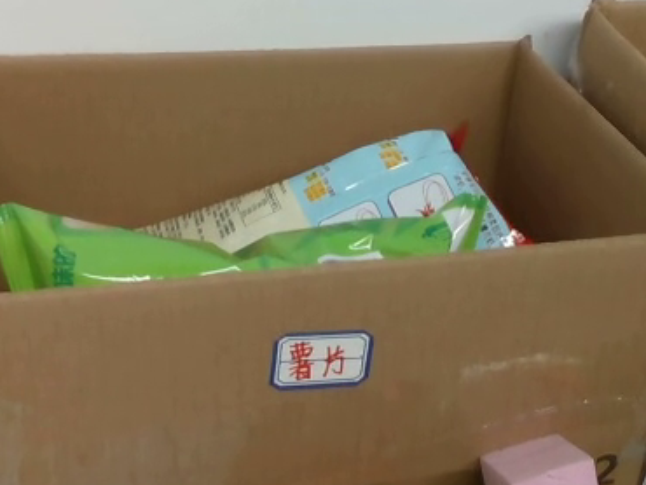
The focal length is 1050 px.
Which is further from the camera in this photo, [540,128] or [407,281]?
[540,128]

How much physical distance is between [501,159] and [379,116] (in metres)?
0.084

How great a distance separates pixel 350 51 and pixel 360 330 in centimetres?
21.7

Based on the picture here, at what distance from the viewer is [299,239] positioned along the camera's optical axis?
44.6 cm

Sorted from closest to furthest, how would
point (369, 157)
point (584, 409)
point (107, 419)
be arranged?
point (107, 419)
point (584, 409)
point (369, 157)

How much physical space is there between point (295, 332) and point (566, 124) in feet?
0.759

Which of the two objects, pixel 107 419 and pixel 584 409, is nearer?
pixel 107 419

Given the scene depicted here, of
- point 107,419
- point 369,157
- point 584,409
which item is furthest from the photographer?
point 369,157

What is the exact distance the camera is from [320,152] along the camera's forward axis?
59.0 centimetres

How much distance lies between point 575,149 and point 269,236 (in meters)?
0.180

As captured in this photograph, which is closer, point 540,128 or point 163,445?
point 163,445

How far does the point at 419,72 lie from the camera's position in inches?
22.71

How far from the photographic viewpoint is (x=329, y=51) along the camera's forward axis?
0.562 m

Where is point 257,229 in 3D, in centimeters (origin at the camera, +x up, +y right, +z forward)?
(0.7, -3.3, 52.4)

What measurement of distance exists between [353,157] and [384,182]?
0.026 meters

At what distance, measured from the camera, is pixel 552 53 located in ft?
1.983

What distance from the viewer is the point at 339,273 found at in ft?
1.243

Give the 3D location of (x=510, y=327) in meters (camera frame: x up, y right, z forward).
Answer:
(-0.034, 0.074, 0.415)

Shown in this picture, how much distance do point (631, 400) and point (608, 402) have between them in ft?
0.040

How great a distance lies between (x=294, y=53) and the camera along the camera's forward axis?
55.7 centimetres

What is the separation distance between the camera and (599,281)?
1.372 ft

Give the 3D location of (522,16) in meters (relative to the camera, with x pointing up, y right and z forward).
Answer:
(0.127, 0.112, 0.588)

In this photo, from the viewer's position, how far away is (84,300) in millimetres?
357
